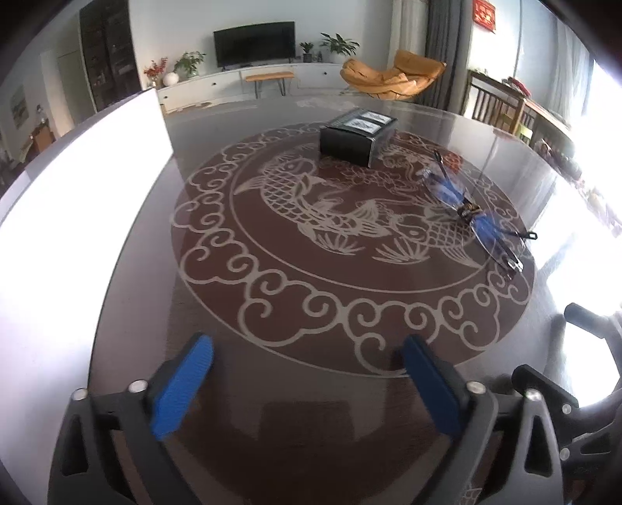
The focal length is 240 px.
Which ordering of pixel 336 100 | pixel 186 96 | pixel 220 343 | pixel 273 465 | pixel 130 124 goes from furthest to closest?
1. pixel 186 96
2. pixel 336 100
3. pixel 130 124
4. pixel 220 343
5. pixel 273 465

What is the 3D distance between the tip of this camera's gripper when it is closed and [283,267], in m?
0.042

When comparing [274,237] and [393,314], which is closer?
[393,314]

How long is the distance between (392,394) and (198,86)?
118.49 inches

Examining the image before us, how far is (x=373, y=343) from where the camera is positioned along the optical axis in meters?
0.119

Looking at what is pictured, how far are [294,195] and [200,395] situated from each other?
6.29 inches

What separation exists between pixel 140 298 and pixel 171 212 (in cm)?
8.7

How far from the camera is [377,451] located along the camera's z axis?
85 millimetres

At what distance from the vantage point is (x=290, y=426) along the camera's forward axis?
95 mm

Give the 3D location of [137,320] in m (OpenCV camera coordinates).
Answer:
(-0.108, 0.034, 0.123)

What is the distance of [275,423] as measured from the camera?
9.5cm

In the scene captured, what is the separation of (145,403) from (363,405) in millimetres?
95

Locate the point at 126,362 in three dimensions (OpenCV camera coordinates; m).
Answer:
(-0.108, 0.057, 0.105)

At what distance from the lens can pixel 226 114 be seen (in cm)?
34.8

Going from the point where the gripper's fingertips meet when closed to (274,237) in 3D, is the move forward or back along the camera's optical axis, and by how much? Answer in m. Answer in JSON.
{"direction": "forward", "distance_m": 0.035}

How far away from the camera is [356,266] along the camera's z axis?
149 millimetres

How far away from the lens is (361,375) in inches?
4.28

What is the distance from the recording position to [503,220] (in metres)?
0.177

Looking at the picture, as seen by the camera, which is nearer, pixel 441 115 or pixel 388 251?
pixel 388 251

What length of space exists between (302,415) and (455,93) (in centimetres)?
286.6

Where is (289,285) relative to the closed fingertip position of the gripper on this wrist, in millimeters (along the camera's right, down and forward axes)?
(-9, -24, 12)

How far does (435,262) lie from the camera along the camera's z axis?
15.0 centimetres

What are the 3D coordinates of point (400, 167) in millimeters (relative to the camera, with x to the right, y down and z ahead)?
(101, -105, 221)

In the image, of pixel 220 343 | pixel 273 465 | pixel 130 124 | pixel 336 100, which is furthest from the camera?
pixel 336 100

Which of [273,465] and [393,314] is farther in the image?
[393,314]

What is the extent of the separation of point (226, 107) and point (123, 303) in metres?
0.432

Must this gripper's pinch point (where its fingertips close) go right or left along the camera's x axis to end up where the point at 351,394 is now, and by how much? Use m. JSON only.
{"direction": "right", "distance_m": 0.023}
